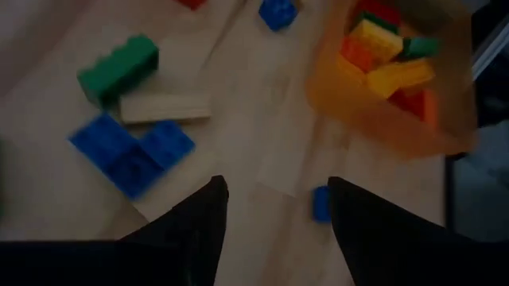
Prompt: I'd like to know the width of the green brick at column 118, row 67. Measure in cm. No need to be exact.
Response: It measures about 3 centimeters.

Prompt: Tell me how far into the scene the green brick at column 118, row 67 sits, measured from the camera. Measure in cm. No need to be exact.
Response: Around 20 centimeters.

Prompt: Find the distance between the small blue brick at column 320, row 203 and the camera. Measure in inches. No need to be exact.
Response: Close to 10 inches.

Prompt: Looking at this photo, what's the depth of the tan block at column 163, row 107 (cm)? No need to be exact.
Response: 22 centimeters, roughly.

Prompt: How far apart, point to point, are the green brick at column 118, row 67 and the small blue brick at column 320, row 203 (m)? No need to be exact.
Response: My estimate is 0.21 meters.

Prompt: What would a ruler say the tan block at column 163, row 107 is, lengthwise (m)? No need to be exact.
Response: I make the tan block at column 163, row 107 about 0.07 meters.

